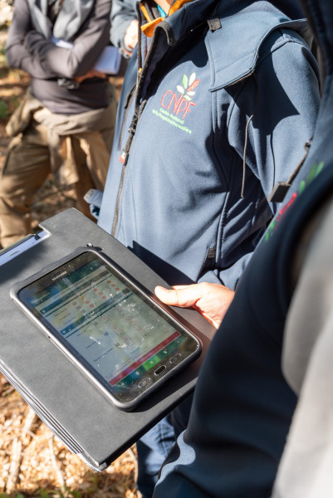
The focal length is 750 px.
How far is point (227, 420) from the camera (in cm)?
73.3
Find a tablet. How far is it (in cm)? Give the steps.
Position in the image: (107, 325)
Edges: (36, 274), (175, 373)
Size in pixels = √((175 − 36)² + (373 − 274)²) = 171 px
True size ≈ 22.1 cm
Depth = focal length × true size ÷ size in pixels = 750 × 22.1 ÷ 171 = 96.9 cm
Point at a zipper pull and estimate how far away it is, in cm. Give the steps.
Position in the image: (129, 140)
Edges: (122, 163), (135, 112)
Size in pixels = √((135 − 122)² + (163 − 112)²) = 53 px
True size ≈ 8.5 cm
Depth = focal length × true size ÷ size in pixels = 750 × 8.5 ÷ 53 = 120.3 cm
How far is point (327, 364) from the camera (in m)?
0.587
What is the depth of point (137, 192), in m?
1.163
